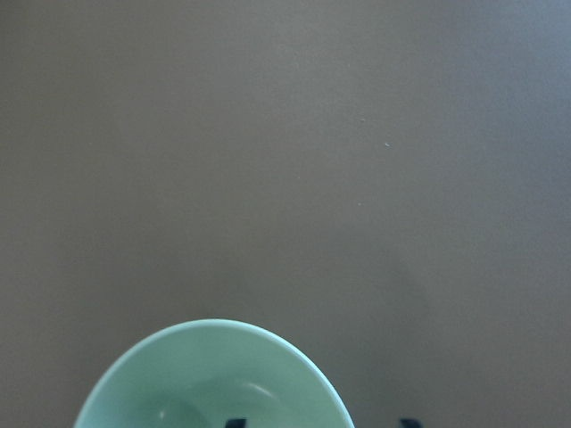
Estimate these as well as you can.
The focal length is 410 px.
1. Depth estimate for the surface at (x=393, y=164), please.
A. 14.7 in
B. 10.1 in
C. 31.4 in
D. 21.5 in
B
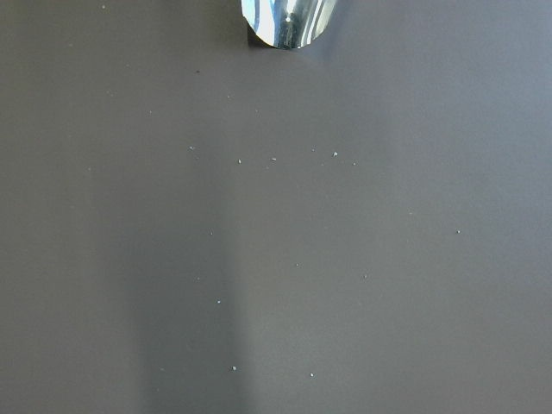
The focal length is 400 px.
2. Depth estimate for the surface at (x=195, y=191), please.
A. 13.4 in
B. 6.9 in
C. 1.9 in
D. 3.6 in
A
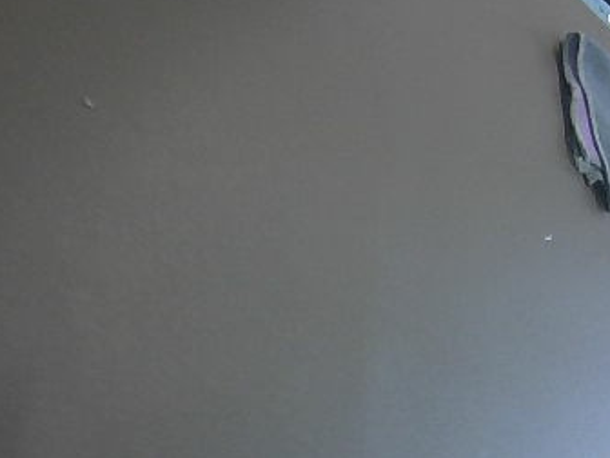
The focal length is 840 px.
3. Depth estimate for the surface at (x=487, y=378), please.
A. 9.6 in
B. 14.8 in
B
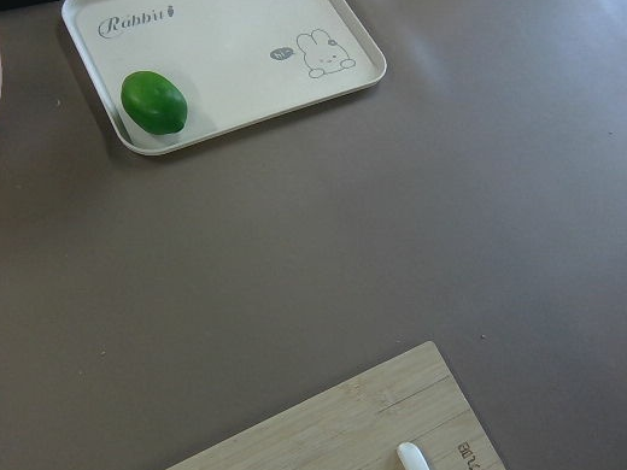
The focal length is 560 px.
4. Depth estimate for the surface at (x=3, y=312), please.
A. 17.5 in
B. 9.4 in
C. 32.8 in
A
